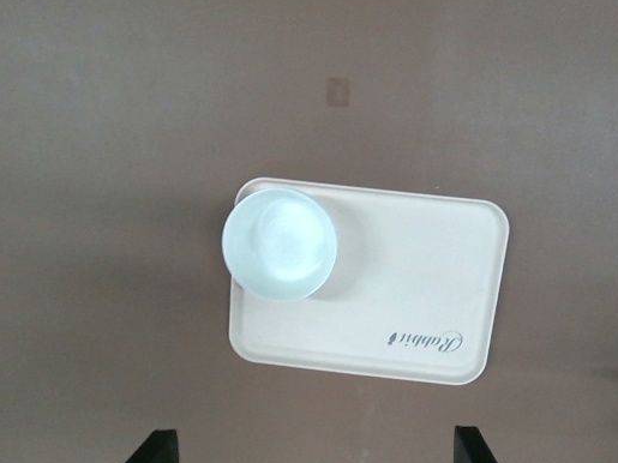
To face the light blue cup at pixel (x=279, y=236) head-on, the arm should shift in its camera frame up.
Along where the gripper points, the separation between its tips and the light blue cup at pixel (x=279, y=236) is 14.5 inches.
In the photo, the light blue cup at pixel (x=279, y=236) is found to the left of the gripper.
